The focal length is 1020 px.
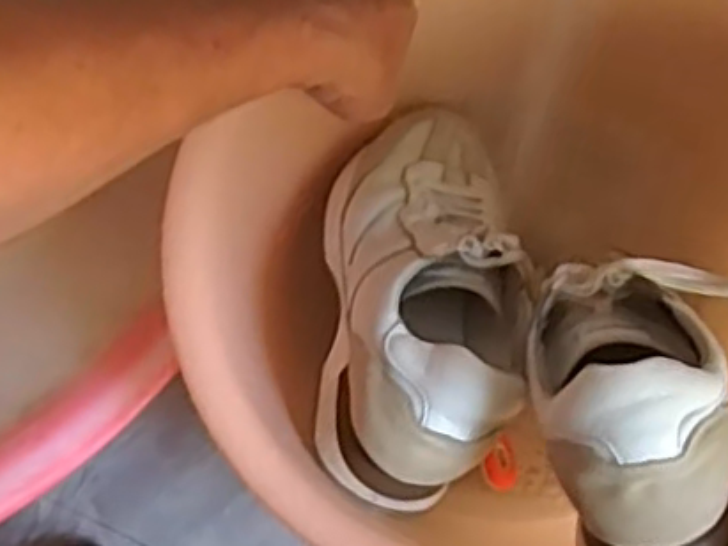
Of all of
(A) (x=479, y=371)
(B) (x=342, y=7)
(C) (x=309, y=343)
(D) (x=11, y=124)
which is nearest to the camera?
(D) (x=11, y=124)

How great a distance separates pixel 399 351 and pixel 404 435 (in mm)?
42

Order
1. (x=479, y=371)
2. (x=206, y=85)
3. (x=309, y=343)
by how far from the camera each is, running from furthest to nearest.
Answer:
(x=309, y=343)
(x=479, y=371)
(x=206, y=85)

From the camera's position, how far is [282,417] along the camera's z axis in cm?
55.4

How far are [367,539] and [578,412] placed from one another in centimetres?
13.1

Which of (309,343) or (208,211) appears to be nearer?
(208,211)

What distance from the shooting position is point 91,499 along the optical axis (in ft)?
2.251

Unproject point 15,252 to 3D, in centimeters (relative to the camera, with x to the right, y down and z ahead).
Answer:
(-24.1, -1.4, 71.7)

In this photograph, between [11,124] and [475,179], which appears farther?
[475,179]

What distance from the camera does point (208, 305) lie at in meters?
0.549

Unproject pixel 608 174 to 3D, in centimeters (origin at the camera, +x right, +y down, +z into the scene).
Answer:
(15.8, -6.4, 65.3)

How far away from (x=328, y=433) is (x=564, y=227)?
9.00 inches

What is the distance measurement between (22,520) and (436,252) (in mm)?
336

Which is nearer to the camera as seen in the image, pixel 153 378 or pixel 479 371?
pixel 479 371

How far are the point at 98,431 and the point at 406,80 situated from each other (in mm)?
288

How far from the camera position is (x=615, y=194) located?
0.660 meters

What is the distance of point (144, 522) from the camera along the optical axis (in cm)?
68.1

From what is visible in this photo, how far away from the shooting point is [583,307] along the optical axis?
1.851ft

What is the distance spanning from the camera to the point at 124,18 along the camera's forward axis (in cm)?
35.0

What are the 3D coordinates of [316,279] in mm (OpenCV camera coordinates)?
(-30, 4, 652)

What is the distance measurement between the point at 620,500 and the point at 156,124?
0.836ft

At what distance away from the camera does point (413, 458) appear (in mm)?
518

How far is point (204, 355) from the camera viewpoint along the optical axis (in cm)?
53.4
